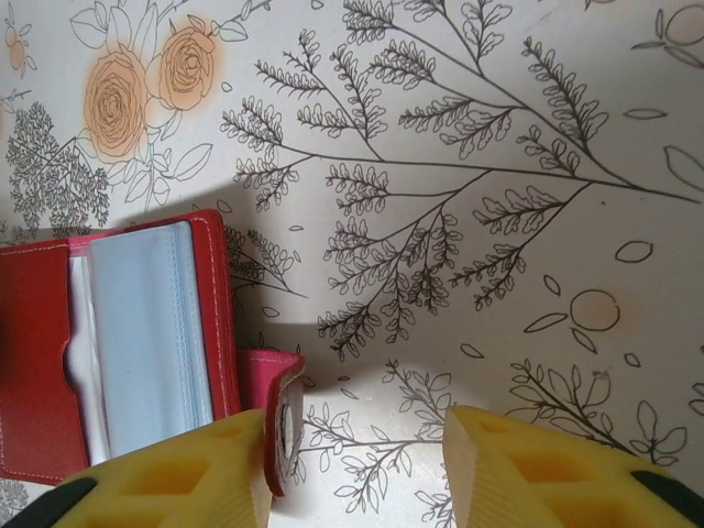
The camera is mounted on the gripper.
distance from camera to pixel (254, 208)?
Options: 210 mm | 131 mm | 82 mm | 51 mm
131 mm

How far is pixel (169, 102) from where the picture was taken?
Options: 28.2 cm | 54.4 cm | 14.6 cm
14.6 cm

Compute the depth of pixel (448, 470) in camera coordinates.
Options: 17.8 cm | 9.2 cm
9.2 cm

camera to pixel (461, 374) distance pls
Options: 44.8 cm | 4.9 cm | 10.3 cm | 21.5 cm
10.3 cm

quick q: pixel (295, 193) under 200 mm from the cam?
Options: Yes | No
Yes

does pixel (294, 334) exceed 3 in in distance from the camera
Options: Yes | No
Yes

